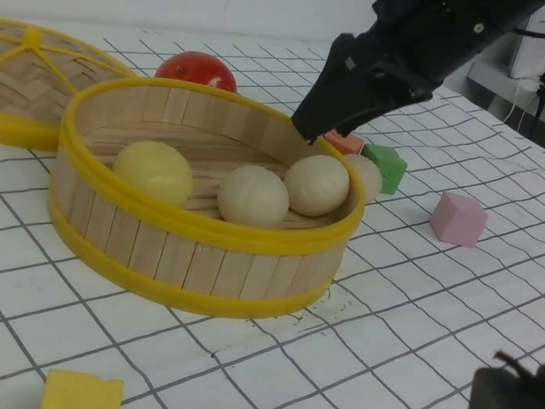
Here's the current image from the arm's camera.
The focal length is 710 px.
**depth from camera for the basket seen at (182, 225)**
Approx. 41.4 centimeters

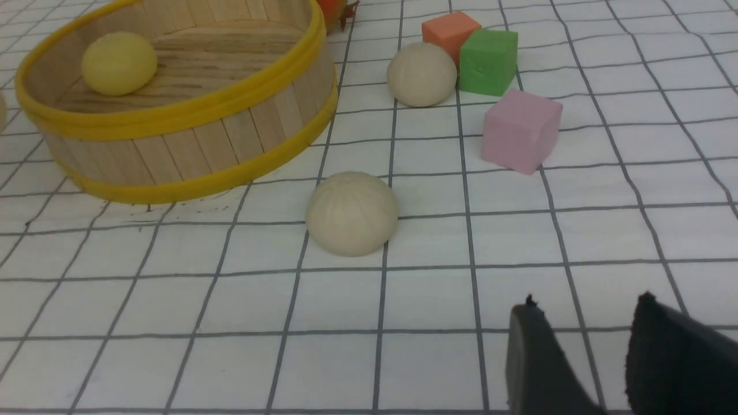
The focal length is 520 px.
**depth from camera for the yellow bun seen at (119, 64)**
Approx. 39.7 centimeters

